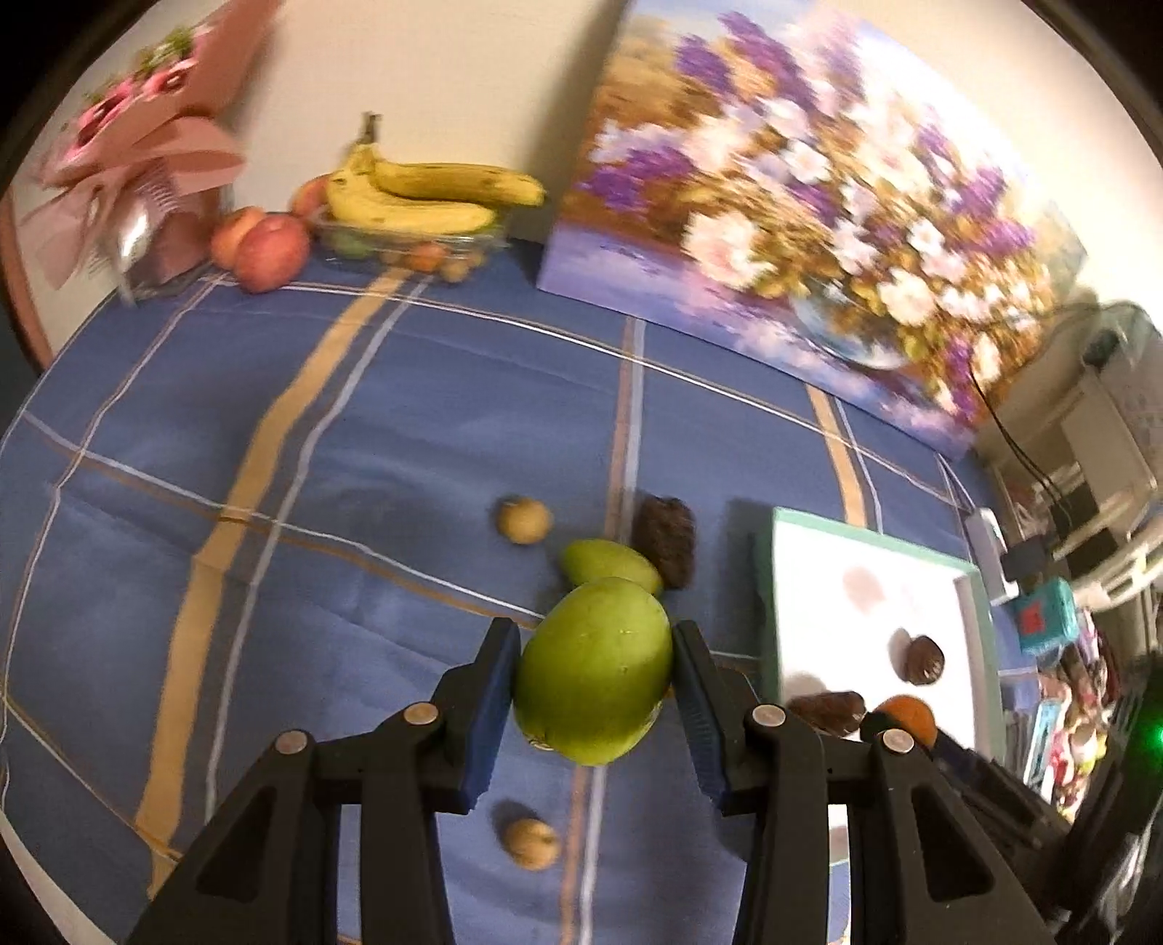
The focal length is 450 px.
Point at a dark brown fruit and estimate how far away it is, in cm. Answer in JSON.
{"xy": [662, 541], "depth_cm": 24.7}
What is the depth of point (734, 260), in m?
0.34
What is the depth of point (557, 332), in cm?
34.5
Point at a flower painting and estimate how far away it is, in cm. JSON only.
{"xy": [801, 204], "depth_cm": 28.9}
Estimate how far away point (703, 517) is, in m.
0.29
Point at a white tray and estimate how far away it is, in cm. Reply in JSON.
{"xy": [871, 575], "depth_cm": 30.9}
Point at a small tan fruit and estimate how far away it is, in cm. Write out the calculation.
Pixel: (523, 520)
Edges: (494, 518), (552, 524)
Size in pixels = √((552 - 494)² + (524 - 518)²) = 58 px
Physical size ≈ 3.2 cm
Distance from the camera = focal length × physical size / size in pixels = 450 × 3.2 / 58 = 24.8 cm
